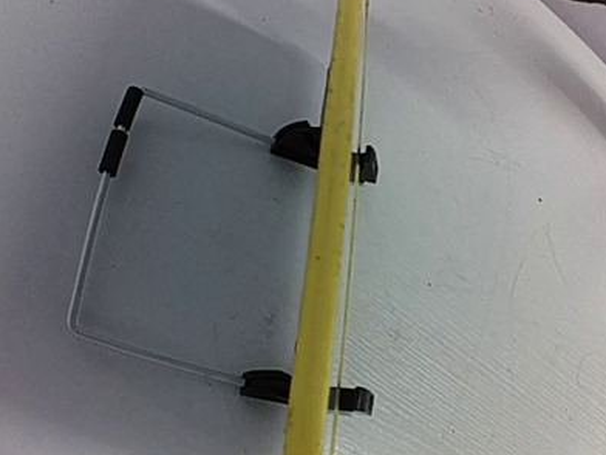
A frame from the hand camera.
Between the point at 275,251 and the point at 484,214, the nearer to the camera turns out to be the point at 275,251.
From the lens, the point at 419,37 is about 467 millimetres away.
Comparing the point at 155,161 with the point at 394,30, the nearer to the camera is the point at 155,161.
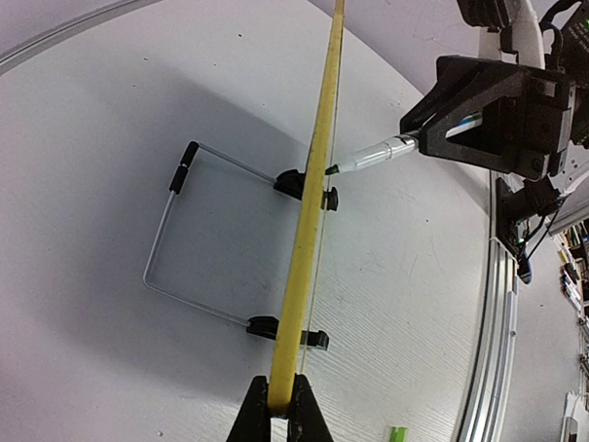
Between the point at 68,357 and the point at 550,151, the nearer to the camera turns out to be the point at 550,151.
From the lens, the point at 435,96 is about 162 millimetres away.
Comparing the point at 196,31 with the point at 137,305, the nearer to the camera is the point at 137,305.
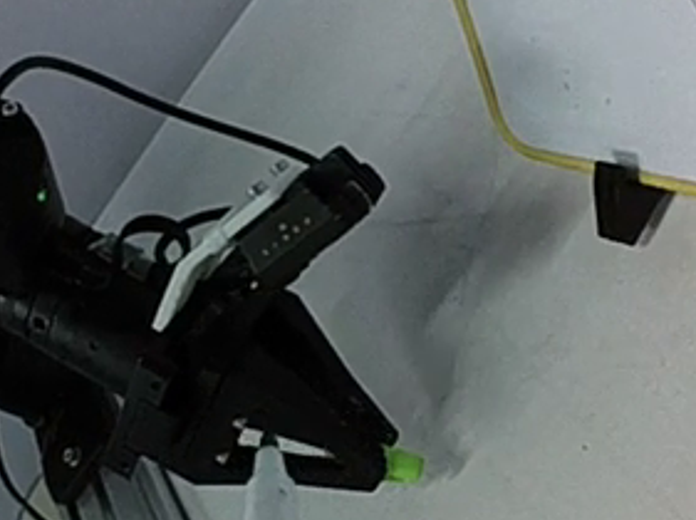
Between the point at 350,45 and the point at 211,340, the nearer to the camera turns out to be the point at 211,340.
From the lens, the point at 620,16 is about 284 millimetres away.
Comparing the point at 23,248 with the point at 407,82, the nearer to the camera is the point at 23,248.
